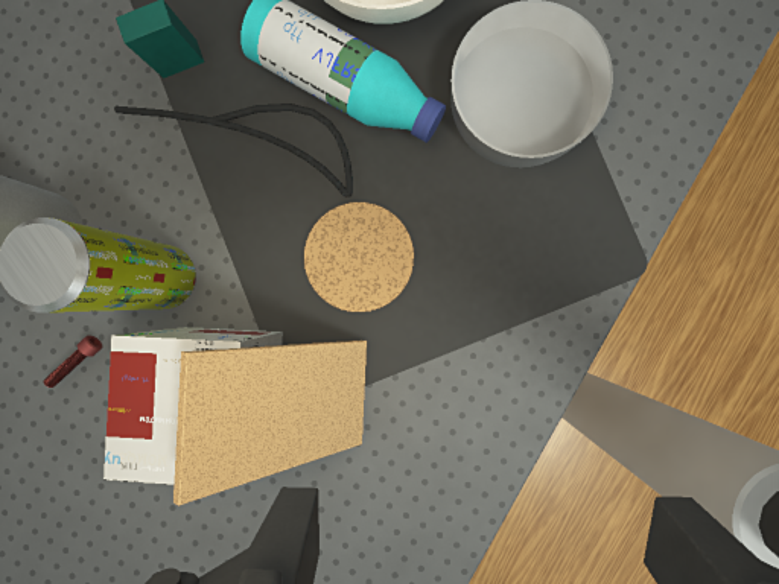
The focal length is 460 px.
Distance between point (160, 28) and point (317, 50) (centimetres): 11.5 cm
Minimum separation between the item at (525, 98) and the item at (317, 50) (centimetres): 0.6 cm
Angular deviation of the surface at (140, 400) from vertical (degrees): 90 deg
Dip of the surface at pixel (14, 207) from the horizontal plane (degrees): 89 deg
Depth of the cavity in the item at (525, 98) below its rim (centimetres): 2.8 cm
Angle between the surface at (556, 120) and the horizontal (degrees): 0 deg
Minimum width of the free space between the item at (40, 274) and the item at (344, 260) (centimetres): 9.1 cm
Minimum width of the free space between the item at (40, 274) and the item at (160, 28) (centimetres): 14.0 cm
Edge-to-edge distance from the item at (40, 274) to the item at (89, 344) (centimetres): 5.1 cm
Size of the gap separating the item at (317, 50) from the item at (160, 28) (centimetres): 4.4 cm
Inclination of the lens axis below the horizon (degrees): 87 deg
